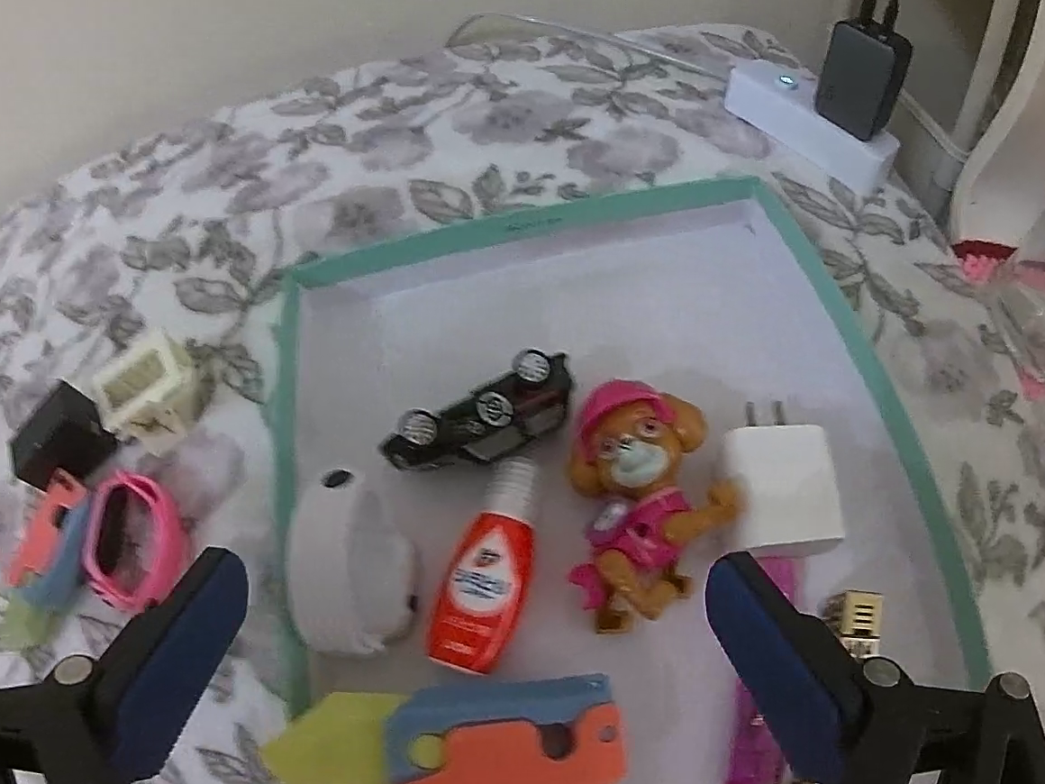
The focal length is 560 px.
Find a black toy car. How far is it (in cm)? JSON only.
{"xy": [519, 407], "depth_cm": 18.9}
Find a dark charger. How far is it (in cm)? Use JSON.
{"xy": [865, 66], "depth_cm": 20.5}
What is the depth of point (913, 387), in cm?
19.5
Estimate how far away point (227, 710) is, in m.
0.176
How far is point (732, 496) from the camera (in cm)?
15.6
